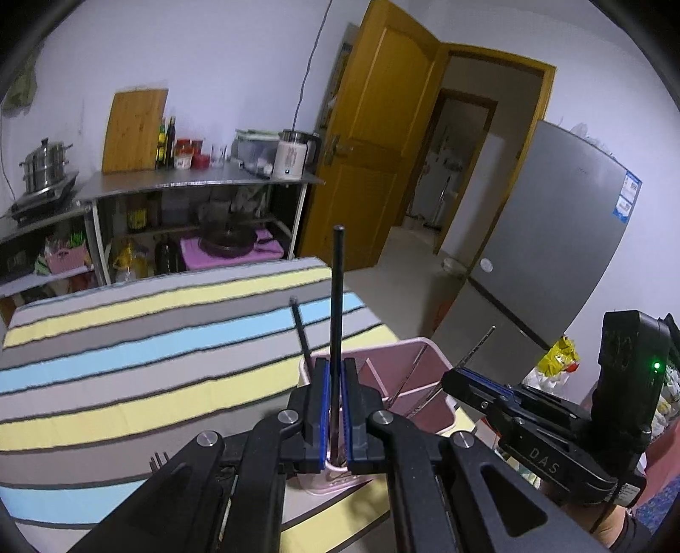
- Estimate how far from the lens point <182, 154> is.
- It's roughly 1015 mm from the lens.
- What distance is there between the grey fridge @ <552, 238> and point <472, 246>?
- Around 2038 mm, point to point.
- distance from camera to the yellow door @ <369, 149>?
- Looks like 1399 mm.
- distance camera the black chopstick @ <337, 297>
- Somewhere near 101 mm.
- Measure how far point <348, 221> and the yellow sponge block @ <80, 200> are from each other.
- This image doesn't seem to have a yellow sponge block in it.
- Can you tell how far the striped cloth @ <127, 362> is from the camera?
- 274 mm.
